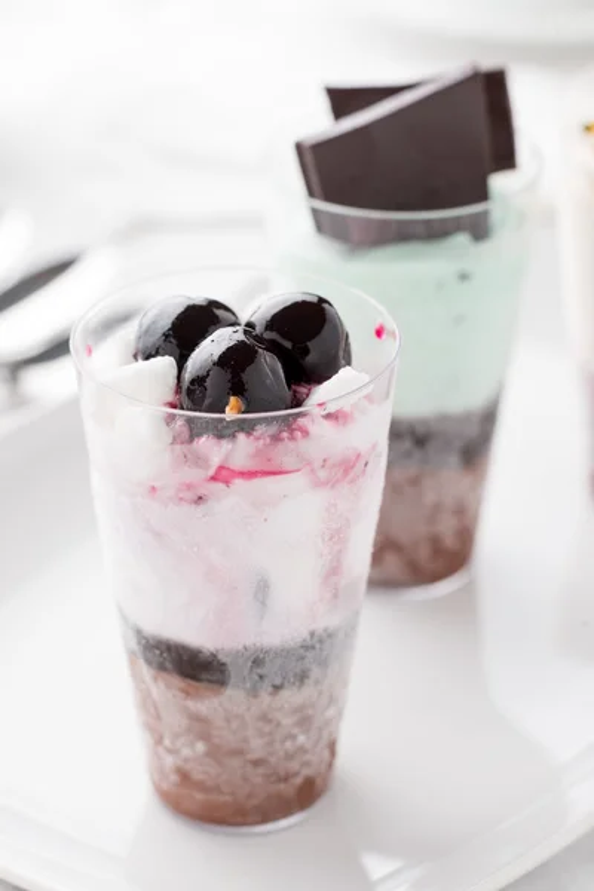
Prompt: Next, the distance between the clear glass cup at (236, 559) and the chocolate square piece at (404, 162). A rough figure will do.
Response: approximately 12 cm

Prompt: Next, the distance between the dark cherry at (233, 376) and the white marshmallow piece at (134, 388). A rough figure will do.
Response: approximately 2 cm

Prompt: Next, the distance between the glass rim at (217, 416) and pixel (443, 486). A rough figure will do.
Response: approximately 13 cm

Prompt: Next, the distance between pixel (276, 193) and pixel (526, 636). A rough figure will do.
Response: approximately 11 cm

Prompt: Pixel (526, 636) is how far from the camera? A rough figure will do.
Response: approximately 45 cm

Prompt: Need depth of the glass rim at (217, 416) from the camera. A rough figure will do.
Response: approximately 34 cm

